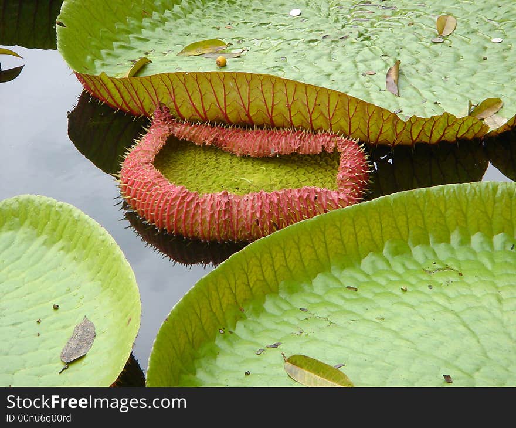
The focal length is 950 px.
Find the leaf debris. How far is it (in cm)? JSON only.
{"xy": [314, 372], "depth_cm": 132.9}
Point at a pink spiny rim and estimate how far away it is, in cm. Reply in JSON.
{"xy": [227, 204], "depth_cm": 162.4}
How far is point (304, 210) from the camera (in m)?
1.627
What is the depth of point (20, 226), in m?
1.598
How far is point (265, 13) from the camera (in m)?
2.109
